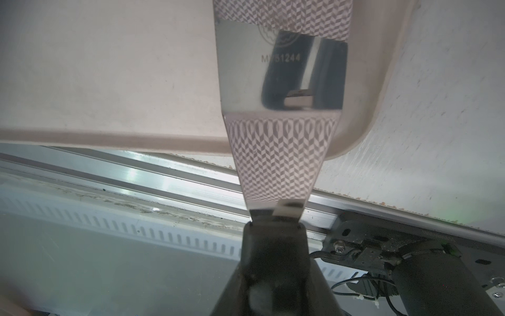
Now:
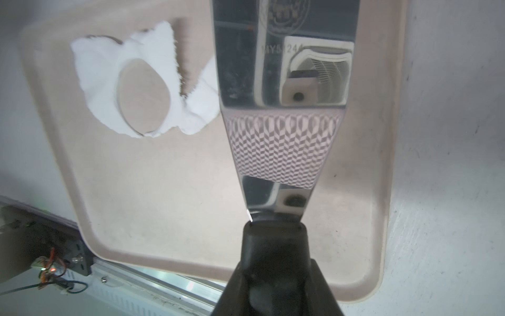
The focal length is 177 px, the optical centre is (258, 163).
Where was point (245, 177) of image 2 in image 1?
moved
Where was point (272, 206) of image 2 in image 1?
moved
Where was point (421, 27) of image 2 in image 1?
out of view
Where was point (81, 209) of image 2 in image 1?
out of view
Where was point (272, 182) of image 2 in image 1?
moved
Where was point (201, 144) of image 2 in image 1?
out of view
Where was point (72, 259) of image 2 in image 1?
out of view
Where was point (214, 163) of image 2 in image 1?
out of view
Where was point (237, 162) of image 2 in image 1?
moved
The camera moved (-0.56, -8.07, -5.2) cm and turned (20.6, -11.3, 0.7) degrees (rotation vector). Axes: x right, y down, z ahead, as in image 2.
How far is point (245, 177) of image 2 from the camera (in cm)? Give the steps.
In image 1: it moved, so can't triangulate
Depth ~ 6.8 cm
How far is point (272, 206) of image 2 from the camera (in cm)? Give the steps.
In image 1: it moved, so can't triangulate
Depth ~ 7.2 cm
